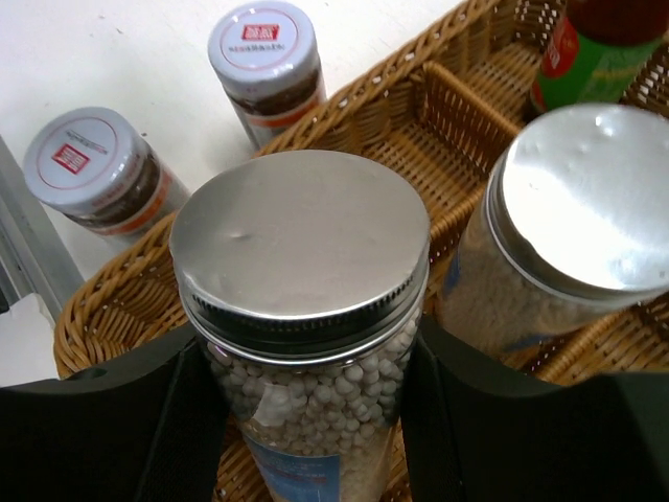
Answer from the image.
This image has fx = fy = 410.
Operator: What distance separates point (481, 378) from the jar located at (300, 246), in centimetres?
Robot: 4.2
Operator: Which has the larger distance to the camera, point (231, 198) or point (541, 30)?
Robot: point (541, 30)
Operator: Please report the distance between the lens and the jar located at (300, 246). Measure in centimetres.
Robot: 8.3
Operator: How much more depth does point (347, 20) have than point (563, 132), in centimetres?
Robot: 23.5
Operator: What's the distance from my viewpoint to point (585, 440), in centimetres?
Robot: 3.9
Operator: Distance of point (347, 20) relative to point (585, 440), in centimetres?
Robot: 38.5
